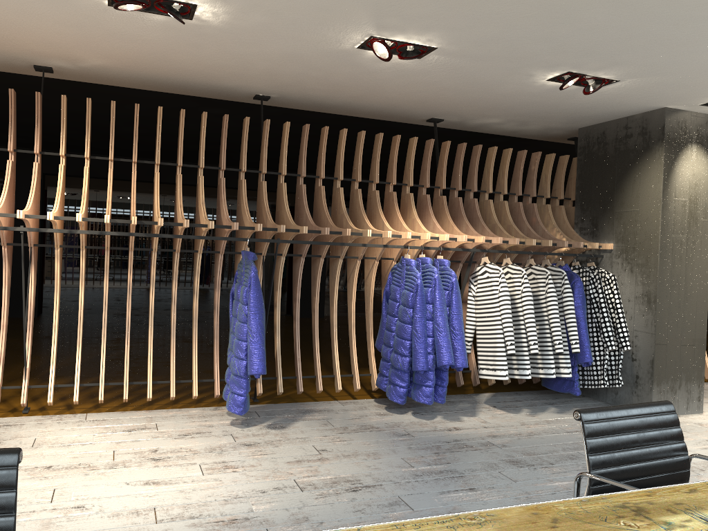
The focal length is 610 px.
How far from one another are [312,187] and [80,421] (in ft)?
27.1

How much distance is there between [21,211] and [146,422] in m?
1.78

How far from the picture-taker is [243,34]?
4.07 metres

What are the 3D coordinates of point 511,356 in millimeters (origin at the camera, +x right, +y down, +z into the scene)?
(1421, 916, 5537)

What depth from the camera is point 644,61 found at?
4.27m

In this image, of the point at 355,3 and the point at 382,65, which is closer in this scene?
the point at 355,3

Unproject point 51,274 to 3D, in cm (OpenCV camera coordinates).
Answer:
(-546, 35, 1107)

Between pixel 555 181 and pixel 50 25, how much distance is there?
5.08 metres

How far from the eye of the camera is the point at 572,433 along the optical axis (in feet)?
16.0

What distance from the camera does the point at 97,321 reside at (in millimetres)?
10424

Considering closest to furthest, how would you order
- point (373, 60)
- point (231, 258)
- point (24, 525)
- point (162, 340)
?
1. point (24, 525)
2. point (373, 60)
3. point (162, 340)
4. point (231, 258)

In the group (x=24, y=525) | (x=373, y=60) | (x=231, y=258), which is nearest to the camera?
(x=24, y=525)

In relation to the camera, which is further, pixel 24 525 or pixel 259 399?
pixel 259 399

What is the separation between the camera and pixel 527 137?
7101mm

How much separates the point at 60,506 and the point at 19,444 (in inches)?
45.8

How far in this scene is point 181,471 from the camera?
369 centimetres

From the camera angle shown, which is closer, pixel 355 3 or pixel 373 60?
pixel 355 3

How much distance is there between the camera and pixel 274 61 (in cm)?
464

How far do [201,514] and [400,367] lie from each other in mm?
2390

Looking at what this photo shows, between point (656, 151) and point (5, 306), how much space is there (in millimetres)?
5672

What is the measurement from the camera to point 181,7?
379 cm

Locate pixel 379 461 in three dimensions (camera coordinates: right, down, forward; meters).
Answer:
(0.17, 1.36, 4.02)

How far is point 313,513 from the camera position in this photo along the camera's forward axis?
10.5 feet
